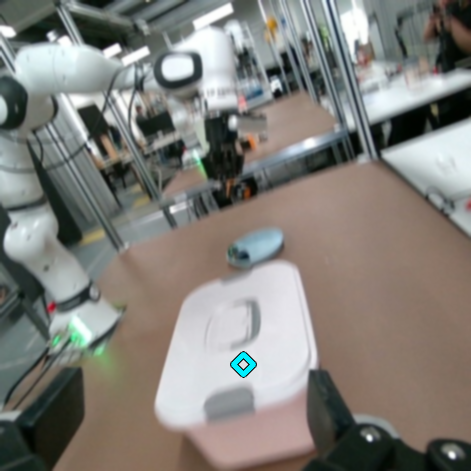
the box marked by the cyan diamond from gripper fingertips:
15.3 inches
